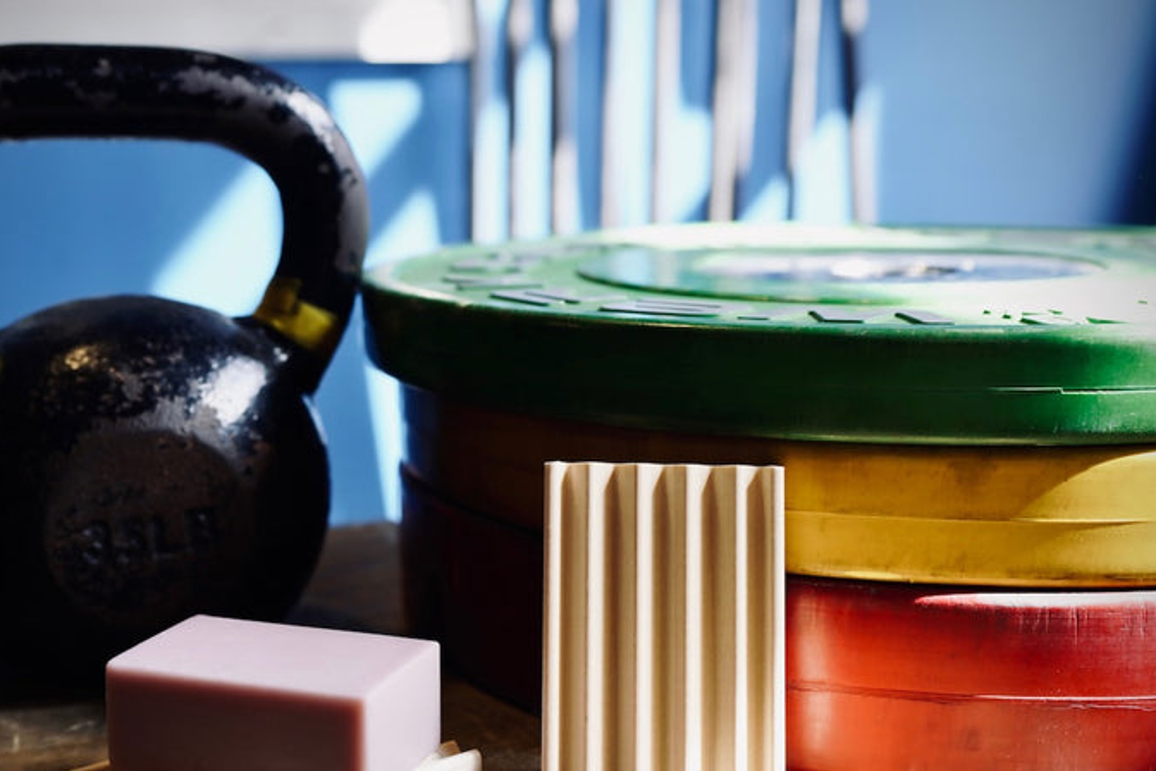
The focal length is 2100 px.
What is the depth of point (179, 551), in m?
0.743
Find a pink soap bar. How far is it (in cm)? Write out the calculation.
Position in the image: (274, 709)
Endpoints: (109, 703), (436, 716)
Apparent size = sqrt((436 - 109)^2 + (716 - 703)^2) = 327 px
Actual size ≈ 9.9 cm
Distance = focal length * actual size / apparent size = 2100 * 9.9 / 327 = 63.6 cm
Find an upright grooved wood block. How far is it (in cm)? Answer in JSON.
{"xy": [663, 639], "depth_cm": 66.0}
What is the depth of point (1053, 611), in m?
0.659
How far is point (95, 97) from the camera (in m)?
0.752
